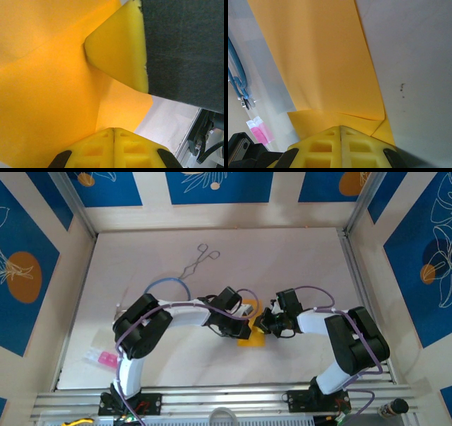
sensor-to-pink slip near (257, 131) distance ... 19.3 inches
Distance (the pink slip near (257, 131), the point at (379, 145)) ... 21.5 inches
measured depth of the point at (375, 161) ... 2.3 inches
real distance the point at (368, 98) to the point at (399, 162) ... 1.1 inches
dist the point at (292, 71) to the point at (337, 87) ... 2.0 inches
the point at (337, 87)/the point at (399, 162) closer to camera ... the point at (399, 162)
deeper of the point at (379, 145) and the point at (292, 71) ... the point at (292, 71)
the point at (246, 20) depth estimate ... 5.8 inches
